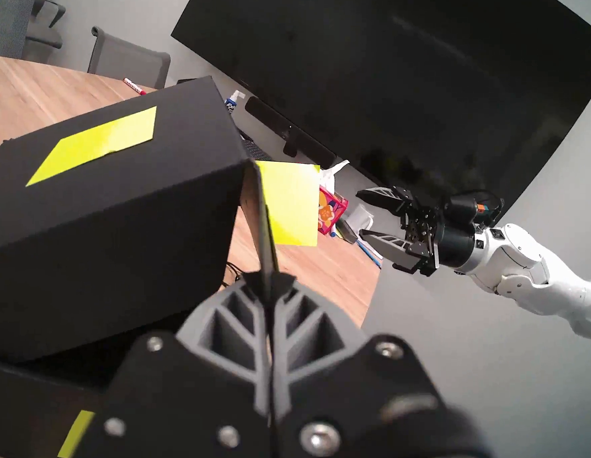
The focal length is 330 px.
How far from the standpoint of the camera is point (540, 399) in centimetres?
138.3

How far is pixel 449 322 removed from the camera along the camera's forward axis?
144.4cm

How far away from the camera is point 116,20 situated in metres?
1.664

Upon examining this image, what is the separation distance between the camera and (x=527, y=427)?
1.428 meters

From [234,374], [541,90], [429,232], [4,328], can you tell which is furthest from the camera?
[541,90]

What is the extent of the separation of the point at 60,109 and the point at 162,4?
1323mm

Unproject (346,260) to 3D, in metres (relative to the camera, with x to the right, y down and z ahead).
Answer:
(0.163, 0.100, 1.034)

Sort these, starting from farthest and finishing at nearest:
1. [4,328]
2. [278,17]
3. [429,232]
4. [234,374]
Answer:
[278,17] → [429,232] → [4,328] → [234,374]

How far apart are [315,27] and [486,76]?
0.678 m

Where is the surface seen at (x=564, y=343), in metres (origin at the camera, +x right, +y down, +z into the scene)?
(1.175, 0.518, 1.302)

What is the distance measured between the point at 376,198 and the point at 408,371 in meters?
0.453

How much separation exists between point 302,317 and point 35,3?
9.200 feet

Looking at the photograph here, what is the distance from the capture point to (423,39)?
43.87 inches

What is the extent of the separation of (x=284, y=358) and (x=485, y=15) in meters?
1.407

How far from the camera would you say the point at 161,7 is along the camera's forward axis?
1558mm

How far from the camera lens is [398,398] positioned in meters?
0.066

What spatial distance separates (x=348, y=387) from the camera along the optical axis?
6.9 centimetres

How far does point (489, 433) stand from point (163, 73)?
231.6 centimetres

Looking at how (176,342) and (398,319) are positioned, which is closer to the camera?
(176,342)

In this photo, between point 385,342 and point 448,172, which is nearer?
point 385,342

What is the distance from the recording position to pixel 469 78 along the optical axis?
1.096m

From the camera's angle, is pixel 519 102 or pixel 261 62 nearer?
pixel 519 102

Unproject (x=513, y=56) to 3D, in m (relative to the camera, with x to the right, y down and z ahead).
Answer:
(0.780, -0.594, 1.025)
